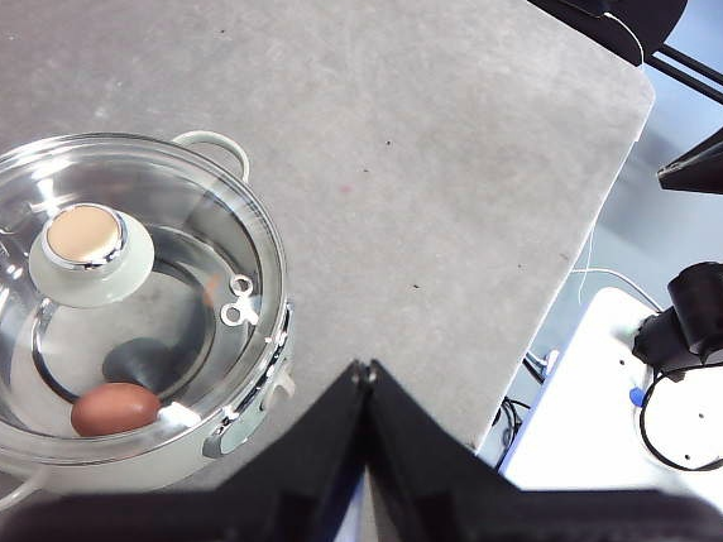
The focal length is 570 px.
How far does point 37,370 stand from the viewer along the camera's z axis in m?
0.459

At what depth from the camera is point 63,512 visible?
55 millimetres

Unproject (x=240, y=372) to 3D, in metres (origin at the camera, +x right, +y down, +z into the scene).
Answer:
(-0.080, 0.067, 0.382)

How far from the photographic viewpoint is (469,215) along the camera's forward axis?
0.646 m

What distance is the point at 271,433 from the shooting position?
493 mm

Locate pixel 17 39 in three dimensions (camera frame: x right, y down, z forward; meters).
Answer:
(-0.379, -0.255, 0.632)

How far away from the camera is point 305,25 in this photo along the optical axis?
0.735 meters

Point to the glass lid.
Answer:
(114,296)

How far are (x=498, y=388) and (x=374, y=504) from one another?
469 mm

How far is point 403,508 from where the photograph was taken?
0.265 feet

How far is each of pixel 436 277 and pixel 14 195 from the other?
15.01 inches

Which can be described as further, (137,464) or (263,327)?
(263,327)

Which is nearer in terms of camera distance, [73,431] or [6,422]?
[6,422]

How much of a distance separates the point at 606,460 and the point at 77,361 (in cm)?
47.3

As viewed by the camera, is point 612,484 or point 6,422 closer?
point 6,422

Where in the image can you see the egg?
(114, 407)

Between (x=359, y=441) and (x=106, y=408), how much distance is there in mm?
351

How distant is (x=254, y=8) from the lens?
0.732m

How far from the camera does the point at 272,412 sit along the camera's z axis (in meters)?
0.501
